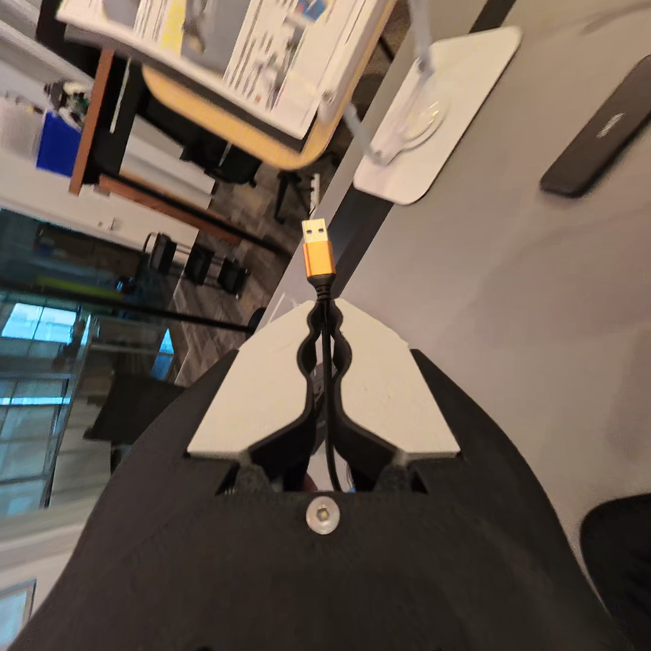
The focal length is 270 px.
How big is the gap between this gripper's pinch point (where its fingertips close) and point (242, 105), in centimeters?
30.1

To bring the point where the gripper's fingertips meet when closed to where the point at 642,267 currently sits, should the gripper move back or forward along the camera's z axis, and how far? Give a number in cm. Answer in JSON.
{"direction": "forward", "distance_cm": 8.2}

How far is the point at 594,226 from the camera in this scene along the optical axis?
0.250m

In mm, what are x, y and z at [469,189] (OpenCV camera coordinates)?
(179, -169, 339)

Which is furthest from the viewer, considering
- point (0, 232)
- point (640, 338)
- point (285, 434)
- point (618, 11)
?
point (0, 232)

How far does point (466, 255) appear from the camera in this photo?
327 millimetres

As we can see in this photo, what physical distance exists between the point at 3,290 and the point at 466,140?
1.743 metres

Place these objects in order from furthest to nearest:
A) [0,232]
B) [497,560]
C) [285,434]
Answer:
[0,232] > [285,434] > [497,560]

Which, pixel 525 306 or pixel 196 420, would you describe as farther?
pixel 525 306

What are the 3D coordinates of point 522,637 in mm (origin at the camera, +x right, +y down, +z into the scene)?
(27, 42, 37)

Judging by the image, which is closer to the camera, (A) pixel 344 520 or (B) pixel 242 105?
(A) pixel 344 520

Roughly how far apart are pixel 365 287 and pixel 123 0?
17.20 inches

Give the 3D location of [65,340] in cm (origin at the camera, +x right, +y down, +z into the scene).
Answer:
(-398.7, 23.1, 419.0)

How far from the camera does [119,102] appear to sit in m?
1.157

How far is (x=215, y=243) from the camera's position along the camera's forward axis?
10.487 feet

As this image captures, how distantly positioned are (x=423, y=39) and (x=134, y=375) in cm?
101.4

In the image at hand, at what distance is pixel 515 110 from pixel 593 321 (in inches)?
10.20

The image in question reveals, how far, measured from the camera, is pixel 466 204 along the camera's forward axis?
1.114ft

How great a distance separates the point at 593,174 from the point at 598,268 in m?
0.088

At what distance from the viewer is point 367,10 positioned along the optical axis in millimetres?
257

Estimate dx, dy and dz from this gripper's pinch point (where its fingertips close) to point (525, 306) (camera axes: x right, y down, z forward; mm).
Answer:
(202, -9, 134)

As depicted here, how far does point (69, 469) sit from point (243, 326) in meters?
4.270

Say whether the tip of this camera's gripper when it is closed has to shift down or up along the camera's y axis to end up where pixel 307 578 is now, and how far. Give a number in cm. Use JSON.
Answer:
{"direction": "down", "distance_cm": 4.9}

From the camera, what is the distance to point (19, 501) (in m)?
3.532

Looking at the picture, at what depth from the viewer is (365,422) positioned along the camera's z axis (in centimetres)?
6.9

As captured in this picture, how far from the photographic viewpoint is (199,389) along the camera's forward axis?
79 mm

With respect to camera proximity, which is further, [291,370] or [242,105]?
[242,105]
